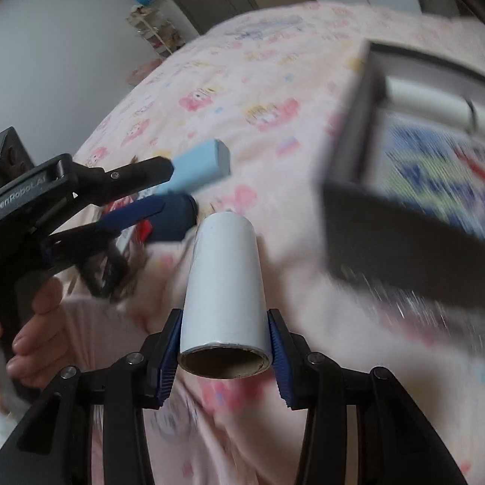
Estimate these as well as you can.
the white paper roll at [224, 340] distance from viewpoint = 8.6 centimetres
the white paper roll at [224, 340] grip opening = 4.0 centimetres
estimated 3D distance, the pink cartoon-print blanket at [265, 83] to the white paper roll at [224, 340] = 41.5 centimetres
